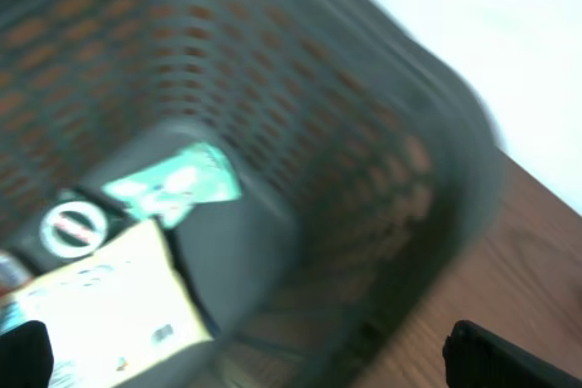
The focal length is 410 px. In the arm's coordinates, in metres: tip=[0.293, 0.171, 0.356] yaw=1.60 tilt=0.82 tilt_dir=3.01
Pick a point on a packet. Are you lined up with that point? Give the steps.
Packet: pixel (113, 308)
Going straight down, the gripper lands at: (185, 349)
Offset right in the image ≈ -0.067 m
Offset up in the image ≈ 0.034 m
Image right, in the arm's axes = (cos(yaw), sin(yaw)) = (cos(1.60), sin(1.60)) = (-0.029, 1.000)
Image up, in the arm's axes = (-sin(yaw), cos(yaw)) = (-1.000, -0.029)
Move = offset right × image right + offset up × image up = -0.067 × (-0.029, 1.000) + 0.034 × (-1.000, -0.029) = (-0.032, -0.068) m
New position = tip + move = (0.293, 0.171) + (-0.032, -0.068) = (0.261, 0.103) m
Length of the move = √((-0.032)² + (-0.068)²) = 0.075 m
Lined up (within 0.02 m)? 0.075 ≥ 0.02, so no
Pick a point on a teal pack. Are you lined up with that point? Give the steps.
Teal pack: pixel (192, 180)
Going straight down, the gripper lands at: (185, 349)
Offset right in the image ≈ -0.002 m
Offset up in the image ≈ 0.168 m
Image right, in the arm's axes = (cos(yaw), sin(yaw)) = (cos(1.60), sin(1.60)) = (-0.029, 1.000)
Image up, in the arm's axes = (-sin(yaw), cos(yaw)) = (-1.000, -0.029)
Move = offset right × image right + offset up × image up = -0.002 × (-0.029, 1.000) + 0.168 × (-1.000, -0.029) = (-0.168, -0.007) m
New position = tip + move = (0.293, 0.171) + (-0.168, -0.007) = (0.125, 0.164) m
Length of the move = √((-0.168)² + (-0.007)²) = 0.168 m
Lined up (within 0.02 m)? 0.168 ≥ 0.02, so no
